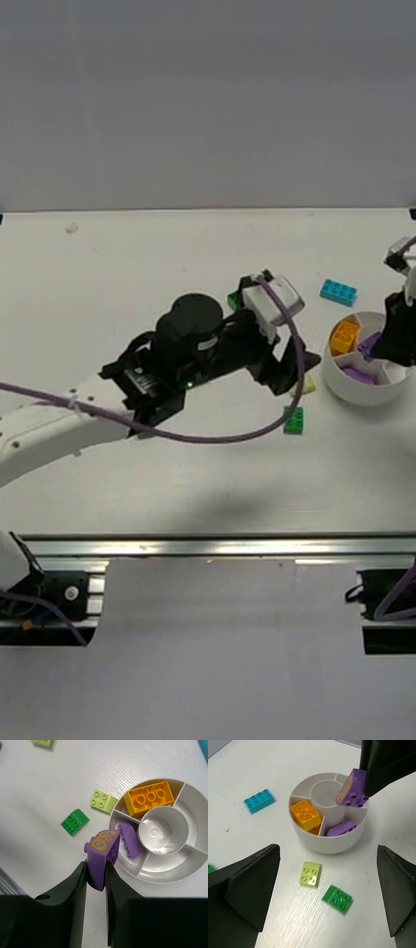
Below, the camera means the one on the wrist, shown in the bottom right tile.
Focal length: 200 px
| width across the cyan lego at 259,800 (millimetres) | 37 |
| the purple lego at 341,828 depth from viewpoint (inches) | 15.0 |
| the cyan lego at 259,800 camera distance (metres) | 0.468 |
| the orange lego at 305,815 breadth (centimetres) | 3.9 |
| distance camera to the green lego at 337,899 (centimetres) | 35.6 |
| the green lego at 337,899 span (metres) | 0.049 |
